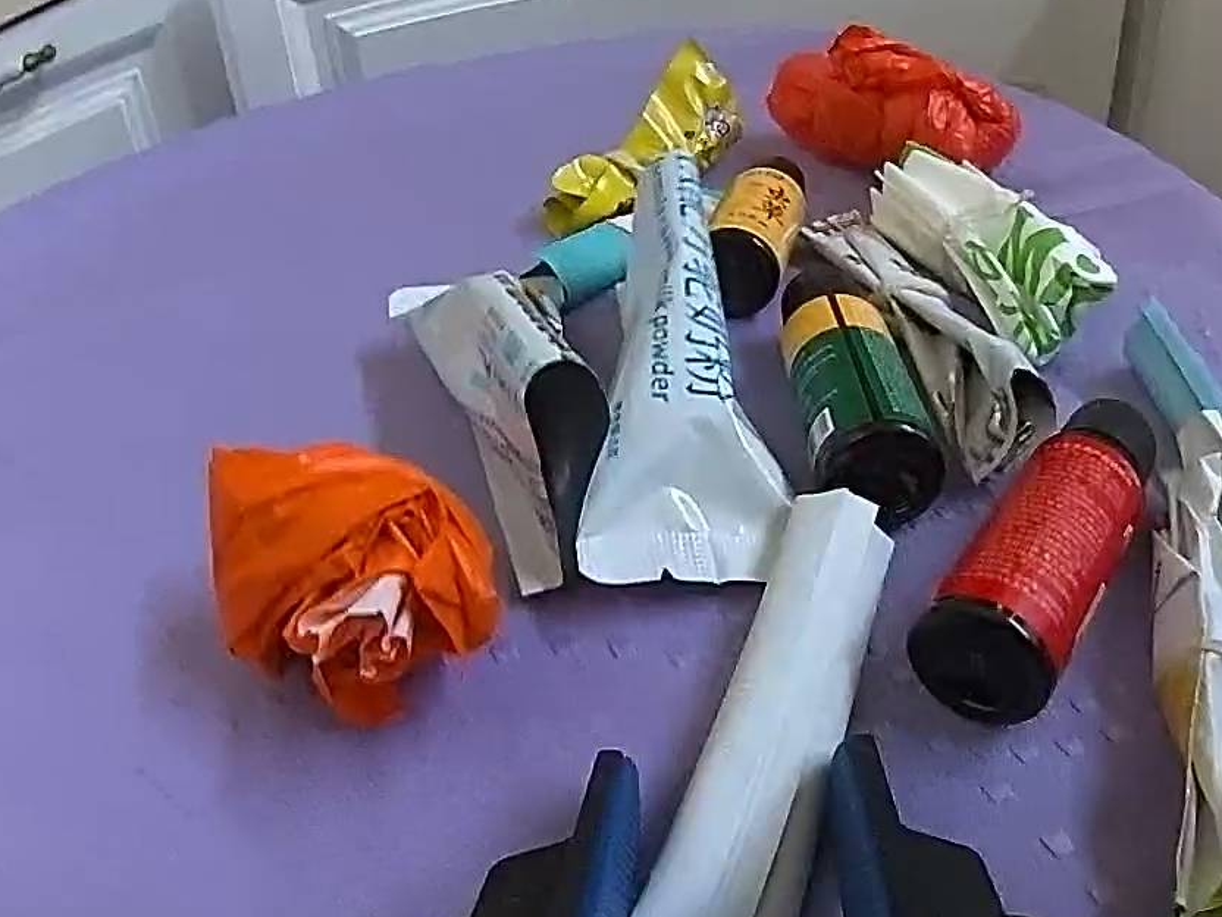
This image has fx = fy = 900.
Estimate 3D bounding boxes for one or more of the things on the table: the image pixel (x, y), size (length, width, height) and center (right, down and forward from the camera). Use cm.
orange crumpled wrapper: [357, 565], [4.9, 2.7, 3.8], [-4.0, 2.2, 13.2] cm
red bottle: [995, 644], [6.8, 2.1, 2.2], [7.2, 1.4, 13.2] cm

